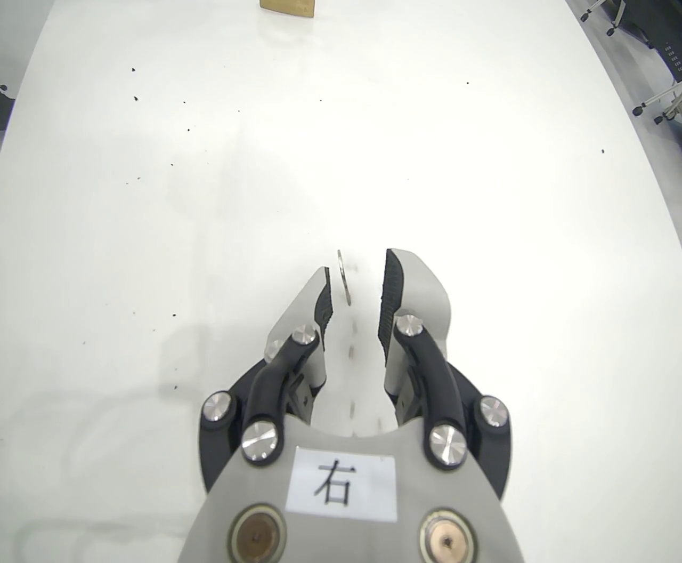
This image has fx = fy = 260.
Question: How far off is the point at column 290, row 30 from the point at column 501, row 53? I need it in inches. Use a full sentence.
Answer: In the real scene, the point at column 501, row 53 and the point at column 290, row 30 are separated by 7.9in, point to point.

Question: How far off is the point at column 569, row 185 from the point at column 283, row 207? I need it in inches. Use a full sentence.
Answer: In the real scene, the point at column 283, row 207 and the point at column 569, row 185 are separated by 9.2in, point to point.

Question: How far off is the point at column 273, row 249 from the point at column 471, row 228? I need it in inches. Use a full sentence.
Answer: In the real scene, the point at column 471, row 228 and the point at column 273, row 249 are separated by 5.2in, point to point.

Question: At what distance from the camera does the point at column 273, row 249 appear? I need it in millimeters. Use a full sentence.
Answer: The depth of the point at column 273, row 249 is 149mm.

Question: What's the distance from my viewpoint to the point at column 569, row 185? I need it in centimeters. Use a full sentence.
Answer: The camera sees the point at column 569, row 185 at a depth of 20.7cm.

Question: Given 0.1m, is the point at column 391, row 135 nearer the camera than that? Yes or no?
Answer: no

